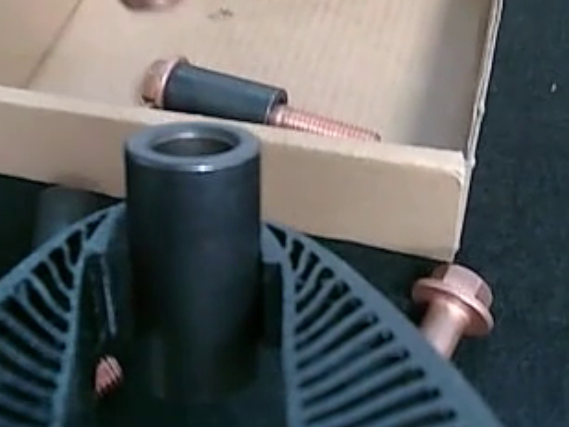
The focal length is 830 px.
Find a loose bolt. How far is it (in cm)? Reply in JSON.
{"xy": [453, 306], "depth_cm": 20.8}
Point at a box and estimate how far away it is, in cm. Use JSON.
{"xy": [352, 188], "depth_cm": 21.5}
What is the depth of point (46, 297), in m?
0.107
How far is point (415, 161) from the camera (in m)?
0.201
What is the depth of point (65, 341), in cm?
10.0
